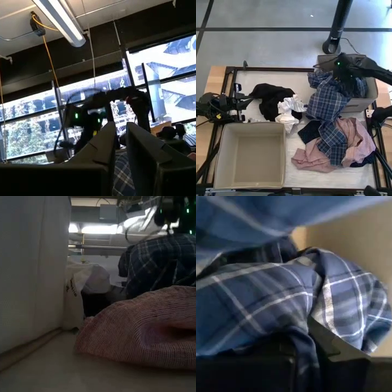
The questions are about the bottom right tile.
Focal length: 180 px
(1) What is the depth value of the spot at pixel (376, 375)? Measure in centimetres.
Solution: 3.6 cm.
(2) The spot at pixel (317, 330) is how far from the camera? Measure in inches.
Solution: 3.2 in.
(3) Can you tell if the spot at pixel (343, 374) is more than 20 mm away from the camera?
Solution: Yes.
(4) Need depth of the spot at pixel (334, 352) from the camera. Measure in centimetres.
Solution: 6.2 cm.
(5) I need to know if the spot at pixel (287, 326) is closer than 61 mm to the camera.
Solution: No.
